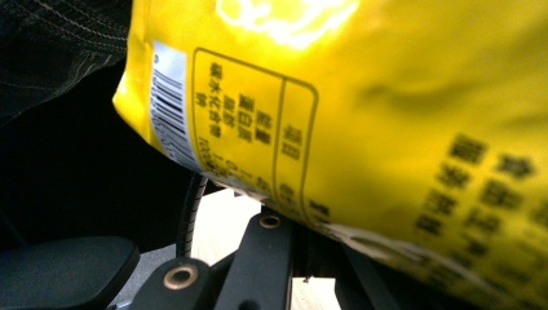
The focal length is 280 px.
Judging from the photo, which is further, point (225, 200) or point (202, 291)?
point (225, 200)

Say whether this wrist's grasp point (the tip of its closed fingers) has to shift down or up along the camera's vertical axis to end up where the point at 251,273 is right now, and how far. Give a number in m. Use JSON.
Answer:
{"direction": "down", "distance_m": 0.020}

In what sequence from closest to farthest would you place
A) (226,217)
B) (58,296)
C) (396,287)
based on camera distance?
(396,287) → (58,296) → (226,217)

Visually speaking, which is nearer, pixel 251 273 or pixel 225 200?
pixel 251 273

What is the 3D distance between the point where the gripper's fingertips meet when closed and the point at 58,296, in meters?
0.245

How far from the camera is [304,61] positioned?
1.97 inches

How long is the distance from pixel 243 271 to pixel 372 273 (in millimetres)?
29

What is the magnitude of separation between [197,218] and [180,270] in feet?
1.084

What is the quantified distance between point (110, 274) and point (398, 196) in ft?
0.939

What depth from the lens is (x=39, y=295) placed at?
0.232 m

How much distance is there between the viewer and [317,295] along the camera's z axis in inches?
9.29

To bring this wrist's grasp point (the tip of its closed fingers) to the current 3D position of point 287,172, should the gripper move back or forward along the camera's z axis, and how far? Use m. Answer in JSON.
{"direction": "back", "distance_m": 0.051}

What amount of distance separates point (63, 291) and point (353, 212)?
0.282 metres

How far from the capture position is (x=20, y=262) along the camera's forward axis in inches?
10.85

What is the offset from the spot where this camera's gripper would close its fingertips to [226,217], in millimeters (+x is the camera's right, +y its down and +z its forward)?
(-70, 76, 256)

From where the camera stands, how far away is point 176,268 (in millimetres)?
63

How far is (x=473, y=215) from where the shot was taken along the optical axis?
0.043m

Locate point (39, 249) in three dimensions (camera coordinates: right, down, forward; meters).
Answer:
(-0.244, 0.099, 0.291)

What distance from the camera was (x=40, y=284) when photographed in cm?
24.3

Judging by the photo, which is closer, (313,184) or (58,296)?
(313,184)

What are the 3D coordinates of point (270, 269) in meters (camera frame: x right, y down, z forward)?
(-0.001, 0.026, 0.063)

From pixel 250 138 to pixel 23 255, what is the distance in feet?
1.161

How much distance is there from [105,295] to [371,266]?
26.2cm

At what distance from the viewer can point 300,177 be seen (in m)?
0.059

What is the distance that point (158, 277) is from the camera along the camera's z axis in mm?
61

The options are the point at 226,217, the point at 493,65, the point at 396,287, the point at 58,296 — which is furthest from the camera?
the point at 226,217

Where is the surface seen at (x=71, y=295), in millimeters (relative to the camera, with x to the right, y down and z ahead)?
(-167, 116, 230)
